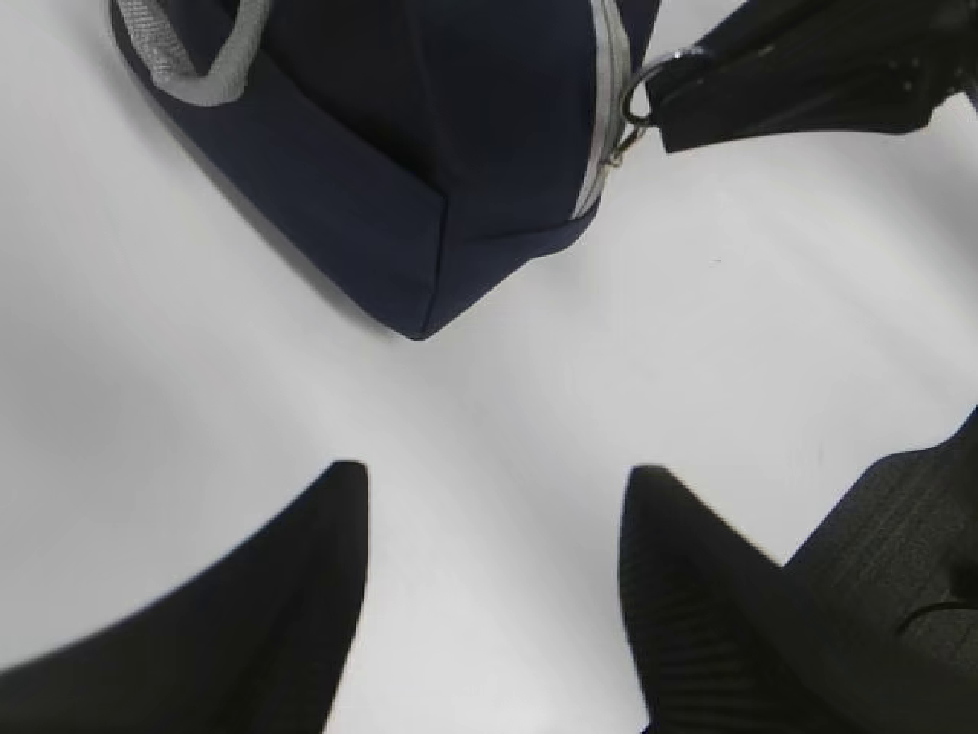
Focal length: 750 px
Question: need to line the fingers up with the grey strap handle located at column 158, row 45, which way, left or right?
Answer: My answer: left.

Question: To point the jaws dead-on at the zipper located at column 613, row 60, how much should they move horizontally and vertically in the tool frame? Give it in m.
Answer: Move 0.033 meters to the right and 0.073 meters up.

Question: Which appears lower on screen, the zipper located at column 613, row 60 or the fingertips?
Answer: In the photo, the fingertips appear lower than the zipper located at column 613, row 60.

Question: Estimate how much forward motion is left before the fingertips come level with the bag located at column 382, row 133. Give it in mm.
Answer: It's 159 millimeters.

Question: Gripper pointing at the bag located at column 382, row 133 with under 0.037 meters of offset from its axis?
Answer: No.

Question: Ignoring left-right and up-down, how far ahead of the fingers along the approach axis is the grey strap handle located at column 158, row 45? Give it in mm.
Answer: Around 225 millimeters to go.

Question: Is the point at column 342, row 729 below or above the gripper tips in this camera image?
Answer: In the camera image, the point at column 342, row 729 is below the gripper tips.

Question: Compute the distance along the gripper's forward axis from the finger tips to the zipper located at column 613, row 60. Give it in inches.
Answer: About 5.5 inches along the axis.

